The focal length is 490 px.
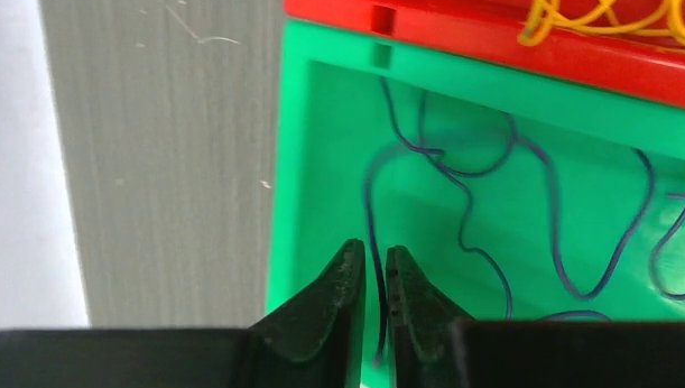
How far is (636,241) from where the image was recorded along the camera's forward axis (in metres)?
0.180

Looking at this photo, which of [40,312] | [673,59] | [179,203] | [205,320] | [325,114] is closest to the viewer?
[673,59]

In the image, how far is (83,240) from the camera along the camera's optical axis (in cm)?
43.0

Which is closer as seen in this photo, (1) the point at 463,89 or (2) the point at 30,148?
(1) the point at 463,89

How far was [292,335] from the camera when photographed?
0.078 meters

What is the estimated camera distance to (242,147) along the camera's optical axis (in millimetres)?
287

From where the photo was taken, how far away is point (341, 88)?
0.163m

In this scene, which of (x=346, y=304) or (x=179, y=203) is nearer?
(x=346, y=304)

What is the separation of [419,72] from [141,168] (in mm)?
273

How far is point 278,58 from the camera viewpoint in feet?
0.826

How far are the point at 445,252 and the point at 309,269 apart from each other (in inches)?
2.92

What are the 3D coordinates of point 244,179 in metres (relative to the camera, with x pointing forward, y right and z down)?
(0.295, -0.058, -0.008)

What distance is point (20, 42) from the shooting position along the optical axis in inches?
14.50

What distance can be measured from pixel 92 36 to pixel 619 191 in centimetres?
32.9

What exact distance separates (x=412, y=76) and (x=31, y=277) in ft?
1.412

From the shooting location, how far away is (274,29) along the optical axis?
0.813ft

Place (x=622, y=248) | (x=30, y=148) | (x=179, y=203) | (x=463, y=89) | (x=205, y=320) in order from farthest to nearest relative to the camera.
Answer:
(x=30, y=148), (x=205, y=320), (x=179, y=203), (x=622, y=248), (x=463, y=89)

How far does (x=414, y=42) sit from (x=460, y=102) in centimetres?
8.1

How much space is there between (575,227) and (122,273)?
35.6 cm

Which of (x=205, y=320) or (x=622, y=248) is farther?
(x=205, y=320)

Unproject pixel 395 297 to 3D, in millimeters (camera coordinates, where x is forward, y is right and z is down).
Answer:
(102, 11, 22)

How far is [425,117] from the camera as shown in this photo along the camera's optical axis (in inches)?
8.31

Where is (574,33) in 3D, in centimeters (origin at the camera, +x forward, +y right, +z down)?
(10.7, 5.3, -3.7)
